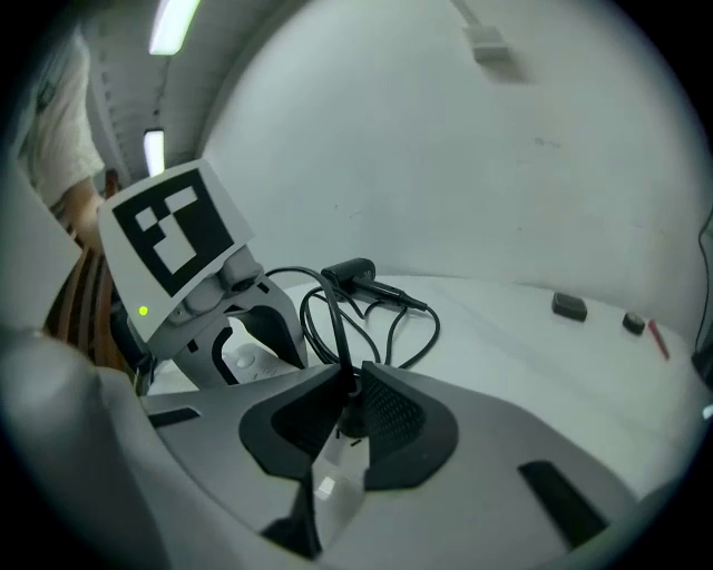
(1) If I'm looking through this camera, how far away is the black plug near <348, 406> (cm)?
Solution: 9.9 cm
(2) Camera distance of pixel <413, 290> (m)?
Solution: 0.368 m
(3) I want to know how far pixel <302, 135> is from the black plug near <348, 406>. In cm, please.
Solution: 78.9 cm
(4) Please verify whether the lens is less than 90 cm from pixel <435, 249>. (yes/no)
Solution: Yes
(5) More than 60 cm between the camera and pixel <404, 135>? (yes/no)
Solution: No
